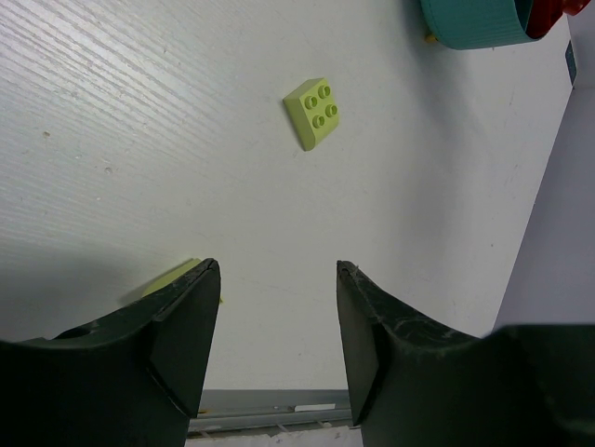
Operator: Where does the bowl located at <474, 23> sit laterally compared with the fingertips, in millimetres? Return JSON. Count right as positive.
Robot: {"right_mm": 169}
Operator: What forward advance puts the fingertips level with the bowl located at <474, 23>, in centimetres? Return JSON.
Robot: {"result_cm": 26.6}
